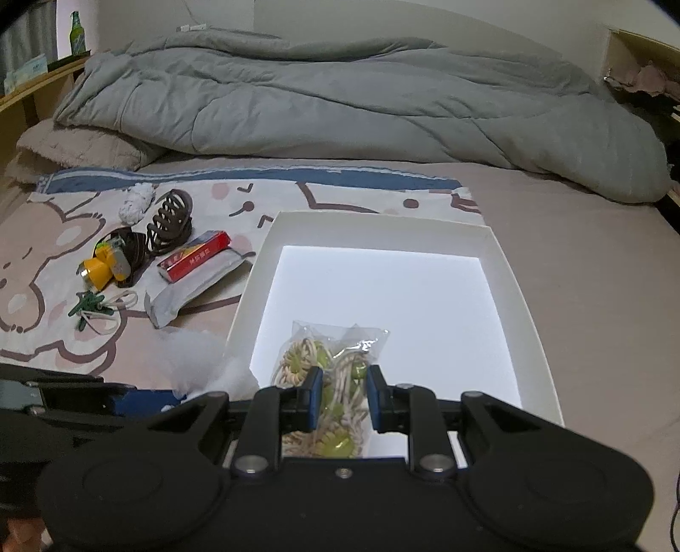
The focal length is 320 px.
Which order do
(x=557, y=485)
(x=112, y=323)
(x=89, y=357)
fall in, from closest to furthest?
(x=557, y=485) → (x=89, y=357) → (x=112, y=323)

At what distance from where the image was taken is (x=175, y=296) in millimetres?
310

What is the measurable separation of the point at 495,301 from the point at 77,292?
0.559 m

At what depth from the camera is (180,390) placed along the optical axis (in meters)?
0.154

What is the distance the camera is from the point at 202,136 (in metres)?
0.572

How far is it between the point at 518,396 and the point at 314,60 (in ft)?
3.087

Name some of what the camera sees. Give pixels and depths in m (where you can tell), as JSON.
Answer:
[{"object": "green clothespin", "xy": [89, 308], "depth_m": 0.297}, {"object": "cartoon-print blanket", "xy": [51, 238]}, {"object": "rumpled grey duvet", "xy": [340, 98], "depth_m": 0.581}]

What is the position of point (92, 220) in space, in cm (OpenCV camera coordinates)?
(-46.3, -13.6, 42.6)

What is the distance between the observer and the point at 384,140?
1.954 ft

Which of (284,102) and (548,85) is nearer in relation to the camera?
(284,102)

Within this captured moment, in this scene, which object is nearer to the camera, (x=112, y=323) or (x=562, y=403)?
(x=562, y=403)

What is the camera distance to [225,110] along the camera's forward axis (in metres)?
0.568

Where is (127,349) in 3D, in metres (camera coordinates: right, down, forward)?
(-0.238, 0.059, 0.280)

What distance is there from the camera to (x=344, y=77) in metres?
0.593

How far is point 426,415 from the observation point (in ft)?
0.253

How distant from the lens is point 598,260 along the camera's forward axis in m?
0.445

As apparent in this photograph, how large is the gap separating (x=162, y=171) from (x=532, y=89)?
1042 mm

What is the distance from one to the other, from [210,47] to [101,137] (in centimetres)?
40.6
